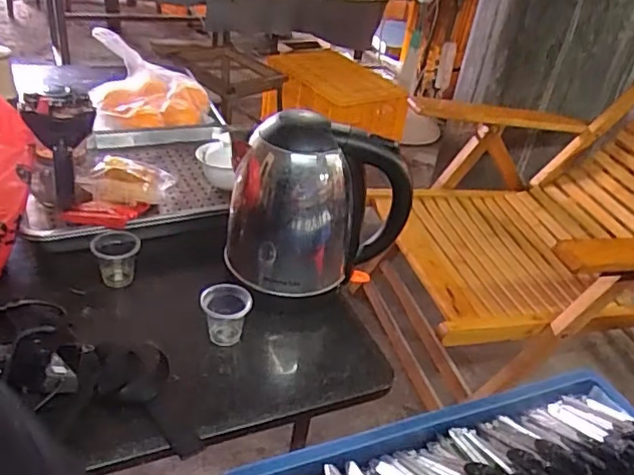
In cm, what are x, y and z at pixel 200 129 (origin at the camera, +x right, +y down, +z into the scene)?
(-18.5, -17.0, 94.6)

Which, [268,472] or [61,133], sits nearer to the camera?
[268,472]

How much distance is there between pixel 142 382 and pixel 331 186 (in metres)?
0.30

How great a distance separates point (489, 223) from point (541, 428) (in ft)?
2.71

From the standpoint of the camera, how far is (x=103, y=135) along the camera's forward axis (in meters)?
0.88

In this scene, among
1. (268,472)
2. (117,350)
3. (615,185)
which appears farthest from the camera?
(615,185)

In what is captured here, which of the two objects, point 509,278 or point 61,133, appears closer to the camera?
point 61,133

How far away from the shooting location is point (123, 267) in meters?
0.71

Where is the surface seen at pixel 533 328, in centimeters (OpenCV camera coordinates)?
(38.0, 16.0, 101.4)

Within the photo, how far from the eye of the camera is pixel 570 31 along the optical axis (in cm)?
128.5

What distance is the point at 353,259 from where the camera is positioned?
2.298 ft

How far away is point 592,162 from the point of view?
135.2 centimetres

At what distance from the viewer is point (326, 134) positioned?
1.998 ft

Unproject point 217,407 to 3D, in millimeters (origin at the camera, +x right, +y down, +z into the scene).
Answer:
(-98, 167, 577)

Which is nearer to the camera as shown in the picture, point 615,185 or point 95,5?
point 615,185

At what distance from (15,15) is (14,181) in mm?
2213

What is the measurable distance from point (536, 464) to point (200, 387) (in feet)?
1.06

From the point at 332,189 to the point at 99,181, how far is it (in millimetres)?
286

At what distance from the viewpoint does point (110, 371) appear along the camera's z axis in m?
0.56

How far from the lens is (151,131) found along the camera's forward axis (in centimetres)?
91.0

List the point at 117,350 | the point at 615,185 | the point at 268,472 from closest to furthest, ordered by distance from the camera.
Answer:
the point at 268,472 < the point at 117,350 < the point at 615,185

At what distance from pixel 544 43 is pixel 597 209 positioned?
0.40 meters

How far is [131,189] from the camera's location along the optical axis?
2.402 ft
